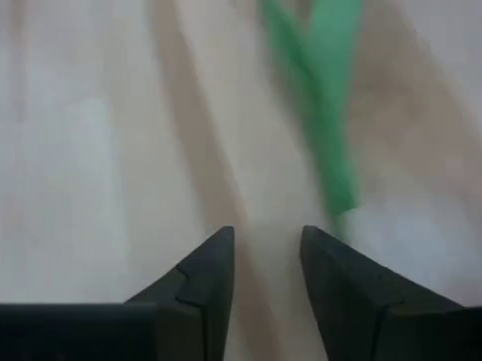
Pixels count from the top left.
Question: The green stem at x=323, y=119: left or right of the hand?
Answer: Right.

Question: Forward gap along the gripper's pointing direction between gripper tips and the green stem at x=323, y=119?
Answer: Around 1.1 inches.

